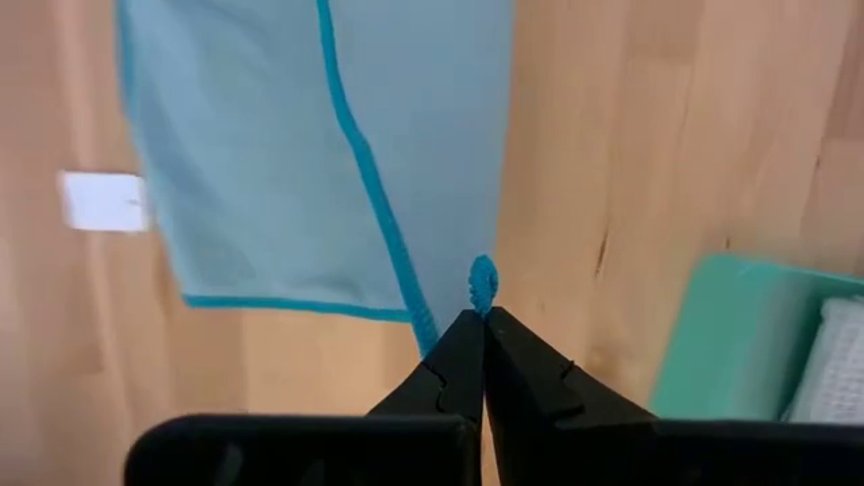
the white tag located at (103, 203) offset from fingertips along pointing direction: 16.6 cm
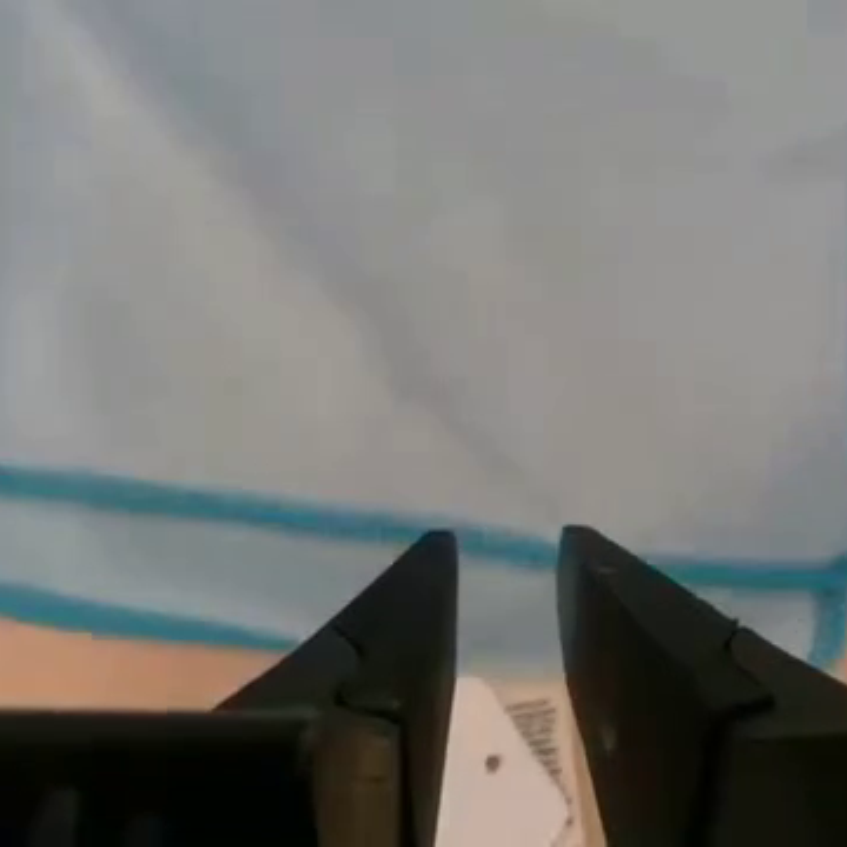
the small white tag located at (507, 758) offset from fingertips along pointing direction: 2.0 cm
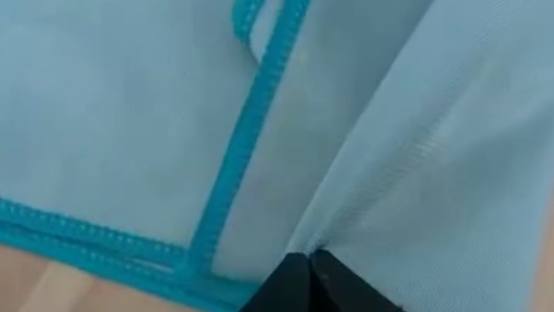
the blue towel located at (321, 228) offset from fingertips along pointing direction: 1.0 cm
